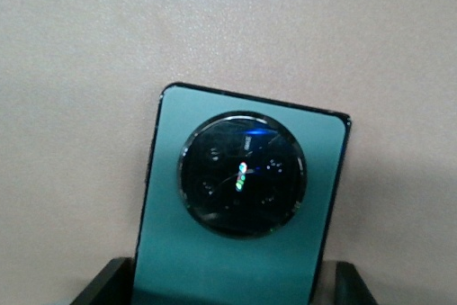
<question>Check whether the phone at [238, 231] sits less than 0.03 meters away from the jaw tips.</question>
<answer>No.</answer>
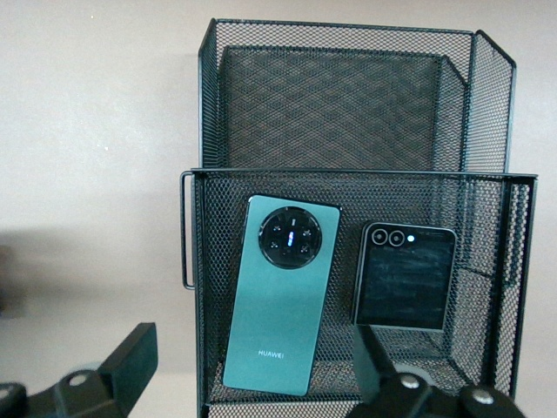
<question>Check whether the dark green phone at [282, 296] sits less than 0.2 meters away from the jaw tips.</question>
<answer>Yes.</answer>
